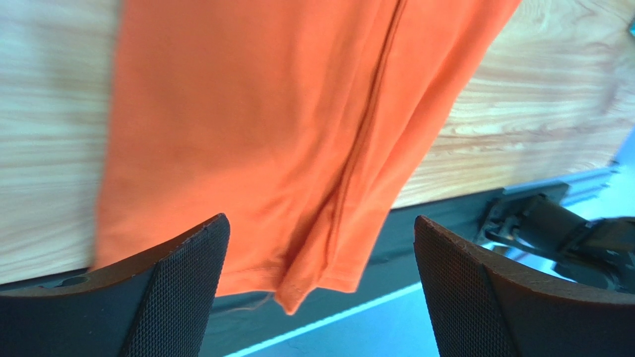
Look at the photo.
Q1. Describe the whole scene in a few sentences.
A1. A bright orange-red piece of fabric lies with a loose fold along one side on a pale, wood-grained surface. Two dark gripper fingers reach in from the bottom of the view. Beyond the dark edge of the surface there is a blurry blue area, with a black mechanical-looking object at the right.

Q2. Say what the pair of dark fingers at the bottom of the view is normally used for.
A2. Gripping and picking up objects

Q3. What's the depth to point (425,234) (millimetres)? Leave out the unit.
A3. 132

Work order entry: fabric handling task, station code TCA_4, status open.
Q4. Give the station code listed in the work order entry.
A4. TCA_4

Q5. Point (346,32) is how far from the camera (millimetres)? Leave out the unit.
A5. 181

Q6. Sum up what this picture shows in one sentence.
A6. A gripper's two dark fingers are held over a bright orange-red cloth on a light wood-grained surface.

Q7. Which sits in front relative to the camera, point (302,208) or point (145,105)?
A7. point (145,105)

Q8. which one closer to camera, the point near (329,241) or point (341,24)?
A8. point (341,24)

